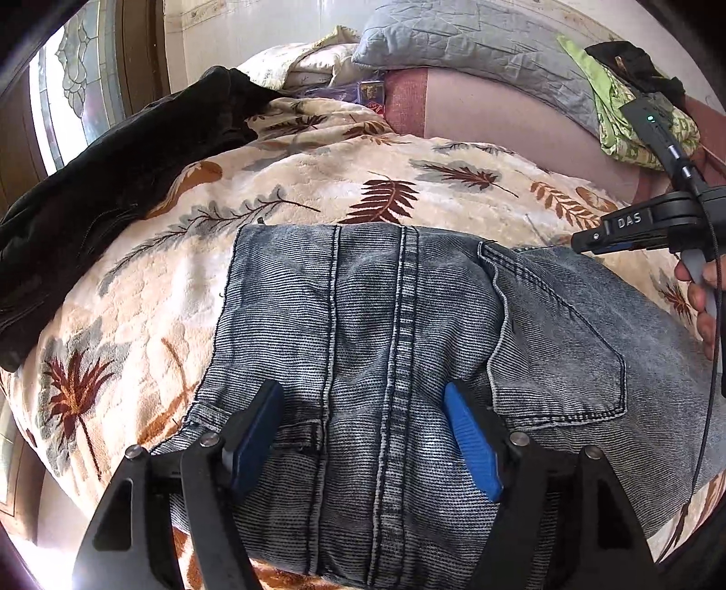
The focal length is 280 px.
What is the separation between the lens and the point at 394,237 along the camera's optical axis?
15.0 centimetres

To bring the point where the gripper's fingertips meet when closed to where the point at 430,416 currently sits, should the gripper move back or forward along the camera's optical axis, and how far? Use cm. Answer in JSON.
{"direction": "back", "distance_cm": 3.4}

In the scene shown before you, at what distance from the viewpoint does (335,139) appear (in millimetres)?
393

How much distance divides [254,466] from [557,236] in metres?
0.35

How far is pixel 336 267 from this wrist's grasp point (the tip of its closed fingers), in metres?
0.06

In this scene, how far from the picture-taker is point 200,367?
0.430 ft

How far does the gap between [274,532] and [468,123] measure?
0.69 m

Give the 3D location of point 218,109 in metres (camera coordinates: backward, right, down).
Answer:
(-0.334, -0.242, -0.344)

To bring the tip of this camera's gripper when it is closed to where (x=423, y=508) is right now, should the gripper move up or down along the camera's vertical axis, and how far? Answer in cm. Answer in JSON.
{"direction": "down", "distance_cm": 3.5}

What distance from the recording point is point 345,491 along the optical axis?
0.272ft

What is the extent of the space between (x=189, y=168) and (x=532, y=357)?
40.3 centimetres

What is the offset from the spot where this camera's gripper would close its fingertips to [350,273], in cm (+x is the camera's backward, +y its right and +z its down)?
(-0.3, -0.5, -5.3)

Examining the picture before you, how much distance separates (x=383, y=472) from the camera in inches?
3.39

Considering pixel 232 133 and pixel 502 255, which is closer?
pixel 502 255

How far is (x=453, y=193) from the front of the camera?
29.0 cm

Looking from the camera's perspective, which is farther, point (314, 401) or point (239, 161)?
point (239, 161)

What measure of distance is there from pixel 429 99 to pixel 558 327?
0.57m

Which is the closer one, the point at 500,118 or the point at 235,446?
the point at 235,446

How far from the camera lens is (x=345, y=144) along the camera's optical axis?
0.36 metres

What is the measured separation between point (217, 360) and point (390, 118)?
2.059ft

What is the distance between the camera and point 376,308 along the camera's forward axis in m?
0.12

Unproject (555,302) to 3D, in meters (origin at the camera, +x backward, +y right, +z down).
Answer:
(-0.158, 0.133, -0.006)

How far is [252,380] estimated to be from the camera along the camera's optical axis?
0.11 m

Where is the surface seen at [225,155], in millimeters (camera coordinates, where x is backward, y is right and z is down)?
(-304, -185, -212)

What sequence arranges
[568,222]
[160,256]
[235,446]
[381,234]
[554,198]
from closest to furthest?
[235,446] < [381,234] < [160,256] < [568,222] < [554,198]

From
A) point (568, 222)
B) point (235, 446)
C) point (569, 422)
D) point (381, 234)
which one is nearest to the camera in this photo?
point (235, 446)
